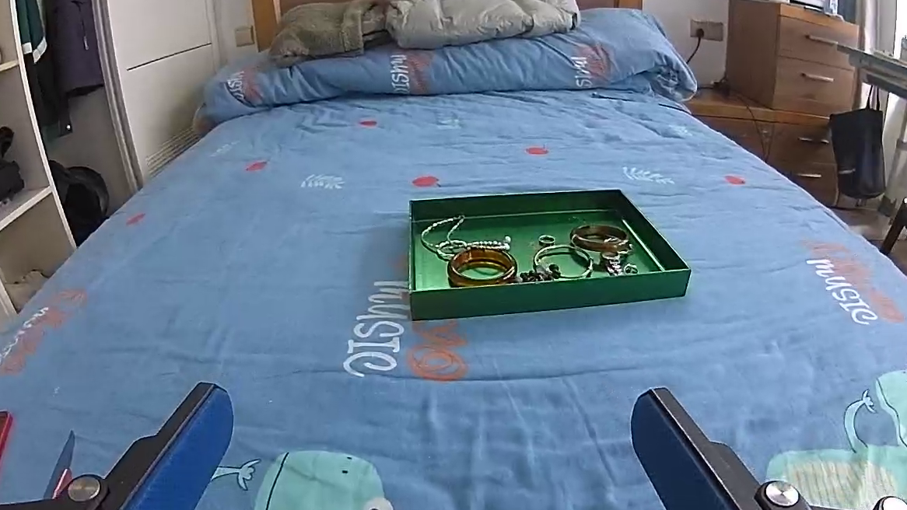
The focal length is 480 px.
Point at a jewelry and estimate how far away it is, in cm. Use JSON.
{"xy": [471, 256], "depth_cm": 54.5}
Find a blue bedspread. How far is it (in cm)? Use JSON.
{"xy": [255, 270], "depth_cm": 57.7}
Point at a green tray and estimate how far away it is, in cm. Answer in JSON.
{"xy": [527, 214], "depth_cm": 64.8}
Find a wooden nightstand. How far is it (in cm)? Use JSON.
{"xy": [791, 141], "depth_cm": 147.7}
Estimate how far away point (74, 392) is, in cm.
39.7
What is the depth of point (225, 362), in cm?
43.0
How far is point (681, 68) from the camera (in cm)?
130.8
